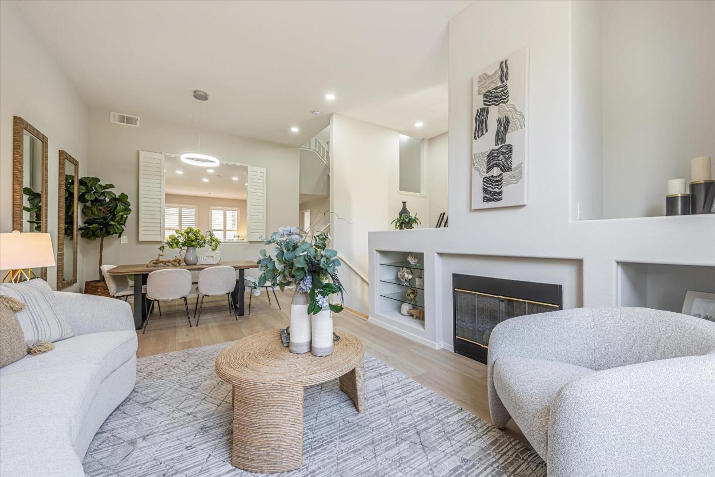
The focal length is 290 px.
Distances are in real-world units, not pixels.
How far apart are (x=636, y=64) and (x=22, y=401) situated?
3.98 meters

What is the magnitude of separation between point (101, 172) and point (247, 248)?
2543 mm

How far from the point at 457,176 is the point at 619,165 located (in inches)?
46.6

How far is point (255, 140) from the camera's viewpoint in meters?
5.84

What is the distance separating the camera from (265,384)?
1296 mm

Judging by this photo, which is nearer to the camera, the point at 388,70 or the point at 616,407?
the point at 616,407

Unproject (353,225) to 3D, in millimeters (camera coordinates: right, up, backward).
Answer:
(-62, 213, -4793)

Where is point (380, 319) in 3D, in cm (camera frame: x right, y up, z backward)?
(28, -101, -362)

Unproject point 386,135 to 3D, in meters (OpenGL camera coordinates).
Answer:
(0.51, 1.85, -5.21)

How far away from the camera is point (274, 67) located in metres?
3.42

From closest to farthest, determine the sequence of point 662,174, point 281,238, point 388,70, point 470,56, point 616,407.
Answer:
point 616,407 → point 281,238 → point 662,174 → point 470,56 → point 388,70

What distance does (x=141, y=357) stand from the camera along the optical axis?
2619 mm

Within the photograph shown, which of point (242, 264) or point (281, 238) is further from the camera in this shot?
point (242, 264)

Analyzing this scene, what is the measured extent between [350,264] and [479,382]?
2.64m

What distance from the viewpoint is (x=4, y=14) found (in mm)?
2312

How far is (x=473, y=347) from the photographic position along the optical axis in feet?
8.29

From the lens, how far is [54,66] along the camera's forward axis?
10.7ft

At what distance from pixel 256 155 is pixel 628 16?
5470 millimetres

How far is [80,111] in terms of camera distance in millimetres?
4125

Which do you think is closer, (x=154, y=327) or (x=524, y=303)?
(x=524, y=303)

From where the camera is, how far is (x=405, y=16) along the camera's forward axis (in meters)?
2.65

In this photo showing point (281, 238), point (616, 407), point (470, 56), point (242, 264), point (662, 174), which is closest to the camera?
point (616, 407)

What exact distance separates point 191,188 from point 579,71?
5653mm
